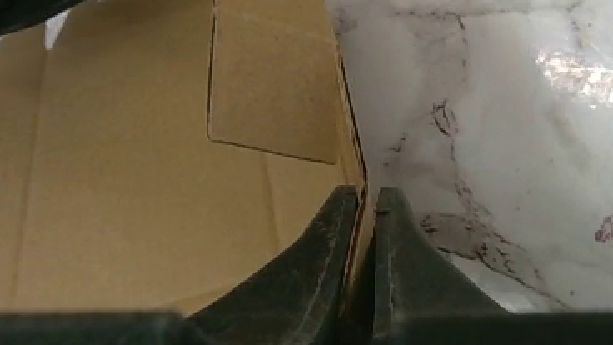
the cardboard at (152, 154) offset from fingertips along pointing direction (mm): 57
fingertip-to-cardboard at (152, 154) lateral offset (mm; positive means right): -79
